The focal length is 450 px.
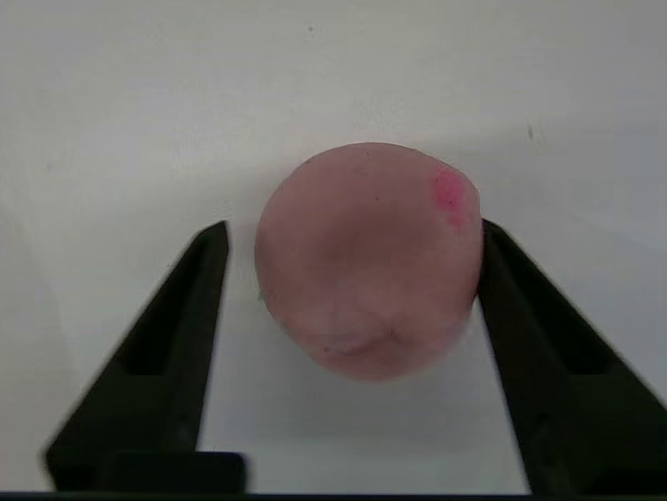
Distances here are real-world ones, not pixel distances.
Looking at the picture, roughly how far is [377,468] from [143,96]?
6.59 inches

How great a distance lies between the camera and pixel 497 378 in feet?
0.588

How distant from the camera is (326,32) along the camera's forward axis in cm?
15.7

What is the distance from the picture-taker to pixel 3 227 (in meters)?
0.156

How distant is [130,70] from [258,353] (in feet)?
0.368

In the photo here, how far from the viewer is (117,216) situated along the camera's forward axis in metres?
0.159

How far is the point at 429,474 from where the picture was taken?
0.599ft

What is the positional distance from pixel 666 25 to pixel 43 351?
25.6cm

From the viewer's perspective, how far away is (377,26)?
15.8 centimetres

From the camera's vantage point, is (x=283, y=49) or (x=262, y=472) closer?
(x=283, y=49)

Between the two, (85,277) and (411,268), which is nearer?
(411,268)

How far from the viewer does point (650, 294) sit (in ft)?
0.588

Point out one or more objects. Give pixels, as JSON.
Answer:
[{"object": "peach", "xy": [369, 257]}]

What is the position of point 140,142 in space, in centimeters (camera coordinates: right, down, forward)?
(-6.9, -3.8, 15.6)

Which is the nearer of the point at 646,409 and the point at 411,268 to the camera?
the point at 646,409

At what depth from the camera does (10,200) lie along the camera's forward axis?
0.155 metres

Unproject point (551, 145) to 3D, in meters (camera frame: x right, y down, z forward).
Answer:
(0.079, -0.038, 0.168)
